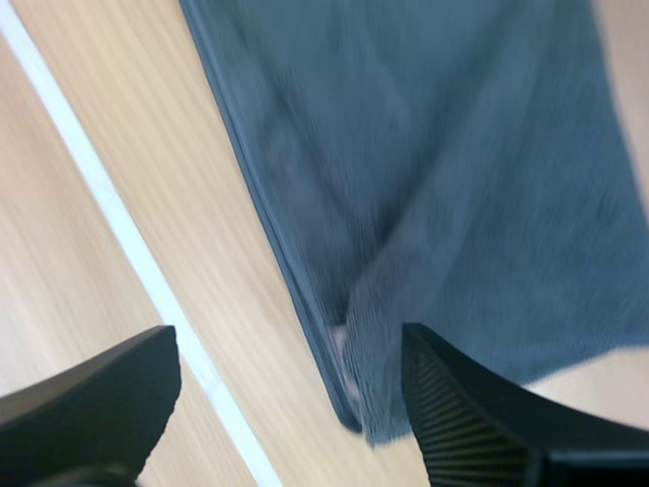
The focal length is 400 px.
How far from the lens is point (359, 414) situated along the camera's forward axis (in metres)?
0.178

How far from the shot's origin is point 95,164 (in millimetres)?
160

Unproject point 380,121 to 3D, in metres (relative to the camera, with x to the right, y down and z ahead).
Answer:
(0.021, -0.052, 0.169)

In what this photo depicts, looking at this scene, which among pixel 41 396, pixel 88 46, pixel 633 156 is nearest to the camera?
pixel 41 396

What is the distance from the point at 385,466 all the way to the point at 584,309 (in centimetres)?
11.9

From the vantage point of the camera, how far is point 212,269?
0.168 metres

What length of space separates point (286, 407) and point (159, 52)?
0.526ft

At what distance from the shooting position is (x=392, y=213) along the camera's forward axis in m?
0.170

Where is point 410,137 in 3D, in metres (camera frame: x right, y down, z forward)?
(0.034, -0.045, 0.170)

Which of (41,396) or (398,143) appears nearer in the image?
(41,396)

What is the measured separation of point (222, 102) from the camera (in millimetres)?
160

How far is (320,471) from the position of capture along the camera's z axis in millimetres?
181

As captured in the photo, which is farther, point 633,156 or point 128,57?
point 633,156

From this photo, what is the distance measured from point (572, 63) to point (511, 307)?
0.370 feet

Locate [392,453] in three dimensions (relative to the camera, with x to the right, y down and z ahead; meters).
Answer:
(0.029, 0.099, 0.184)

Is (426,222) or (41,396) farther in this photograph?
(426,222)

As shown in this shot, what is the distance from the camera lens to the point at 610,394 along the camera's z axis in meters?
0.191

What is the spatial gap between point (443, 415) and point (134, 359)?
7.2 cm

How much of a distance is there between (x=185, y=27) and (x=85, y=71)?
4.3 centimetres

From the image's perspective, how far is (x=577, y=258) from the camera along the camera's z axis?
0.181 meters

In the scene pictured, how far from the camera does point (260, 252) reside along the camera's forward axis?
0.170m

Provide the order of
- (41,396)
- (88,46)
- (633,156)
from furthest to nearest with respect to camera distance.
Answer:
(633,156) > (88,46) > (41,396)
